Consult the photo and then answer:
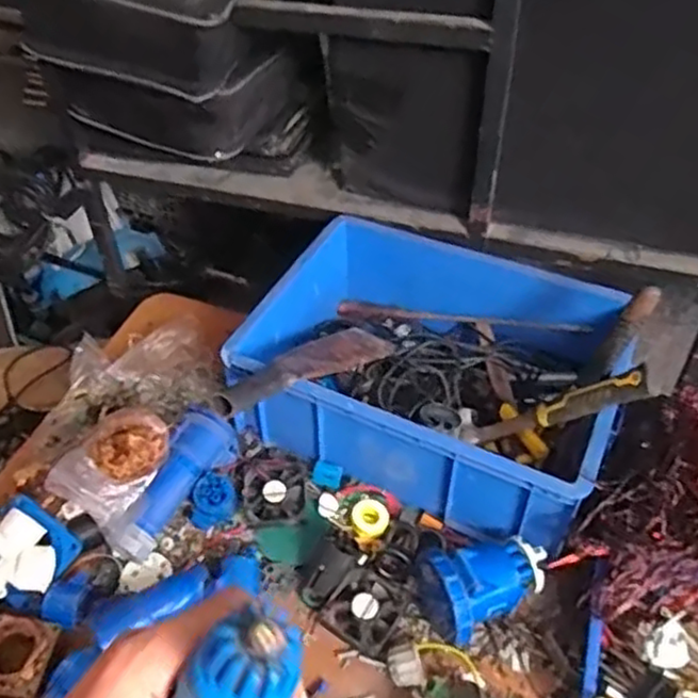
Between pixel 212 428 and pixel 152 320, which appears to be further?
pixel 152 320

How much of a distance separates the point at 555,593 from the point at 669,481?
220 millimetres

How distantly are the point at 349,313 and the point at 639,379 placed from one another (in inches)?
21.14

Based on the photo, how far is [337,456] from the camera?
100.1cm

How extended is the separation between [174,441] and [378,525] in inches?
11.46

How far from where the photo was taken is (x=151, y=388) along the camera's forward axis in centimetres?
111.8

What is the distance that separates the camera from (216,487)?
3.141 feet

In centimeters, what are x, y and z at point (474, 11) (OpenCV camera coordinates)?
(16.2, -43.3, 91.0)

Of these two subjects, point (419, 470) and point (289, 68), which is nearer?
point (419, 470)

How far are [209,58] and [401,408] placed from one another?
0.567 metres

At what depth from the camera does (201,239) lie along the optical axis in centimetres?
214.1

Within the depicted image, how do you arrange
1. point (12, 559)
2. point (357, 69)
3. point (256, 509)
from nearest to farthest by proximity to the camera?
point (12, 559) < point (256, 509) < point (357, 69)

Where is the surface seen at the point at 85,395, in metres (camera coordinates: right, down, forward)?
(-0.412, 0.073, 1.127)

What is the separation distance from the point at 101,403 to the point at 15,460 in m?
0.146

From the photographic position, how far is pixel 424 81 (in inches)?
41.69

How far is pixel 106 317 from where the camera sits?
5.704ft

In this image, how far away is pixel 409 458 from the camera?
0.977 meters

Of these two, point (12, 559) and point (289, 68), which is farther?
point (289, 68)

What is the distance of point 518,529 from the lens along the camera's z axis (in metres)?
0.893

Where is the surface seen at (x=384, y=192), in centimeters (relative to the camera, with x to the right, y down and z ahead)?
(5.9, -26.4, 120.9)

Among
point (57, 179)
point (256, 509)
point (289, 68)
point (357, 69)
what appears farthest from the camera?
point (57, 179)

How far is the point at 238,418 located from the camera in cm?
104.8

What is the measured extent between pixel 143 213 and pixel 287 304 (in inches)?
44.83
